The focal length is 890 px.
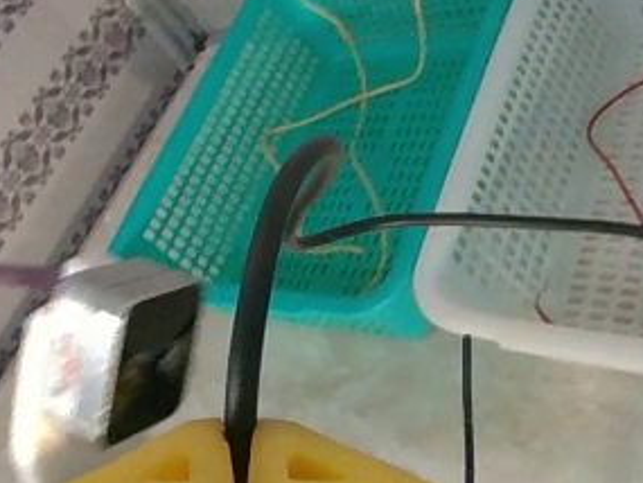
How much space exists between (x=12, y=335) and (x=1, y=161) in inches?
7.16

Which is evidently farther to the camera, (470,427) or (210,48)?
(210,48)

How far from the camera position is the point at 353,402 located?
0.627 m

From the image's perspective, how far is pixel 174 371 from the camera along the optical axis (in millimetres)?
258

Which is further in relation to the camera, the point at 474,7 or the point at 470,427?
the point at 474,7

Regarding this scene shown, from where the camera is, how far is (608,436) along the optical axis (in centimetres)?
53.4

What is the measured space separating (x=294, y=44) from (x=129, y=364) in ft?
2.039

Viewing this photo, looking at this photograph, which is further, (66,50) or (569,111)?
(66,50)

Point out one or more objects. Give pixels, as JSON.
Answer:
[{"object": "black cable", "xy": [269, 229]}]

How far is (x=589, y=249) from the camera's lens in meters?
0.598

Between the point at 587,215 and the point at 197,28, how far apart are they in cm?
57.5

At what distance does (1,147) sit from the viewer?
0.872m

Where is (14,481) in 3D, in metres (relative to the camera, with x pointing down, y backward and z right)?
(0.199, -0.739, -0.255)

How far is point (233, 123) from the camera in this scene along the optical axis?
75.7 centimetres

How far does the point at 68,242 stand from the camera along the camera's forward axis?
37.60 inches

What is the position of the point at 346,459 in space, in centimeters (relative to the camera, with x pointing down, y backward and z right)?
(2.0, -8.4, 0.2)

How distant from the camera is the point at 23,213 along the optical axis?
2.968ft

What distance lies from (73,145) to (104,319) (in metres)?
0.764
